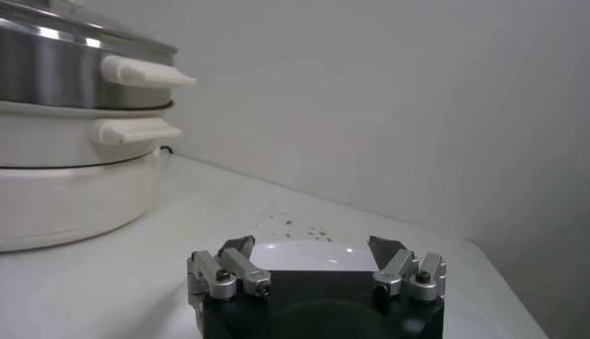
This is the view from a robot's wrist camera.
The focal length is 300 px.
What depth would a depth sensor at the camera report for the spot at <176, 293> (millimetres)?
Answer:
Roughly 288 mm
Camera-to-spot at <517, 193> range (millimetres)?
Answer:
Roughly 526 mm
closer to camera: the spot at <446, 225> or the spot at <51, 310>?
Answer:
The spot at <51, 310>
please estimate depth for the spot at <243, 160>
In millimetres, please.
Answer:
Roughly 639 mm
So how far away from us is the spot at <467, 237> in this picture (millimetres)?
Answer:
Roughly 566 mm
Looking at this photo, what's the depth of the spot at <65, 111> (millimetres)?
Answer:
Roughly 257 mm
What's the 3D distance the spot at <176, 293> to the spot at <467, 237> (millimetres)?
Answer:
Roughly 518 mm
